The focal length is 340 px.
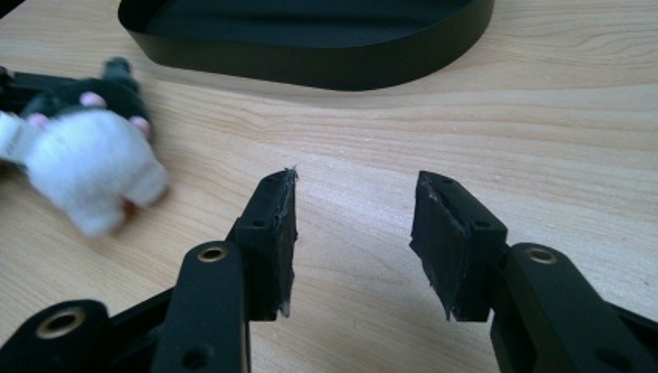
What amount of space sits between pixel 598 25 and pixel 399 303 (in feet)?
0.60

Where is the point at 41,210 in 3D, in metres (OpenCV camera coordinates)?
(-0.179, 0.015, 0.209)

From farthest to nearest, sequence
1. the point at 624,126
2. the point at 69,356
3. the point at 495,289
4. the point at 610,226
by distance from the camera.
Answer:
the point at 624,126 → the point at 610,226 → the point at 495,289 → the point at 69,356

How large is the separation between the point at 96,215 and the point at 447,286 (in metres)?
0.16

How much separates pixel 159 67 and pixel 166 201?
0.14 meters

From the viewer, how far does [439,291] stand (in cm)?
8.7

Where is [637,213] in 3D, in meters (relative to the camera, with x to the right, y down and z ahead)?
(0.116, 0.010, 0.125)

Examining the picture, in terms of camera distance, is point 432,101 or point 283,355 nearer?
point 283,355

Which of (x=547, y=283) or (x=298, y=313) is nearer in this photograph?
(x=547, y=283)

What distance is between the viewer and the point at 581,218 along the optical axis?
12.9cm

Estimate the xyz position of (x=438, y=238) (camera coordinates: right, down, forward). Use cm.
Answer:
(2.8, 1.4, 8.7)

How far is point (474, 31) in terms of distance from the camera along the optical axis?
187mm

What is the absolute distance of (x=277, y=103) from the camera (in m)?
0.21

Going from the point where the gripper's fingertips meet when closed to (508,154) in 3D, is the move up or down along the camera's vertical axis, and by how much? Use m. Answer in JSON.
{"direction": "up", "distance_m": 0.021}

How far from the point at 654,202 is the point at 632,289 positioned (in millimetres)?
37

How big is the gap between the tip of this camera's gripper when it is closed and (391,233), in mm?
40

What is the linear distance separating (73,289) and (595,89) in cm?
27.4

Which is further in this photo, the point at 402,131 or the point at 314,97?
the point at 314,97

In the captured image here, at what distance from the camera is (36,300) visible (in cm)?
17.1

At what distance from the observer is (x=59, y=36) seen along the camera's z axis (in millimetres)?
347

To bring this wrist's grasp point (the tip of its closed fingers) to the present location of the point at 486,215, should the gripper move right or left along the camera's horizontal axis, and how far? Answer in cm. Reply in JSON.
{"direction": "right", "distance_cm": 2.7}

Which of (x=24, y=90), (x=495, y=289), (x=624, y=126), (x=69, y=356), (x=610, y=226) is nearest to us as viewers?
(x=69, y=356)

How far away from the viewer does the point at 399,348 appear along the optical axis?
0.12 meters

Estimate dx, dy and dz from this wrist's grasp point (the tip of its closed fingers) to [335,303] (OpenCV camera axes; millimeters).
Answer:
(-6, 40, 22)

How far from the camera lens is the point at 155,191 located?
0.590ft

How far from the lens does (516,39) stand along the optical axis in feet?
0.62

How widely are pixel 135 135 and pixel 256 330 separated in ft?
0.37
